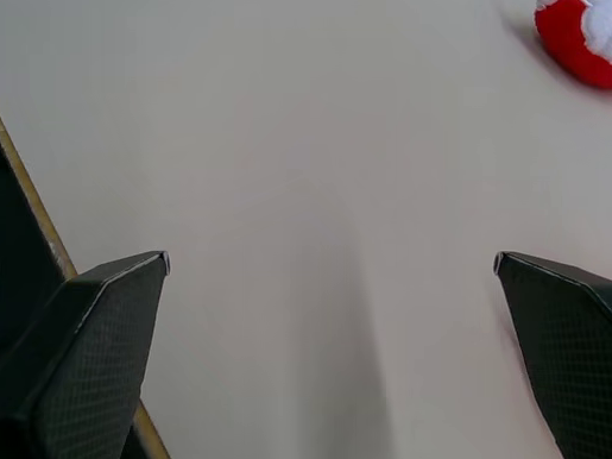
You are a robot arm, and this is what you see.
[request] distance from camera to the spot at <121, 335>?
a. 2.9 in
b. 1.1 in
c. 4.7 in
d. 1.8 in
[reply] a
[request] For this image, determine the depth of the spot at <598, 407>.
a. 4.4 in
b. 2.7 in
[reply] b
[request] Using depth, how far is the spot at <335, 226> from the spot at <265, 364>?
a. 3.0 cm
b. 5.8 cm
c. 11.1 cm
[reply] b
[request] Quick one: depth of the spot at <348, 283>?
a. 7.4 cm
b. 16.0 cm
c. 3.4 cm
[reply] b
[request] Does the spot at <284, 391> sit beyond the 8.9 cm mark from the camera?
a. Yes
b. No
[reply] a
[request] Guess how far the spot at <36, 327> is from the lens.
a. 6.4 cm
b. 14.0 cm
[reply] a
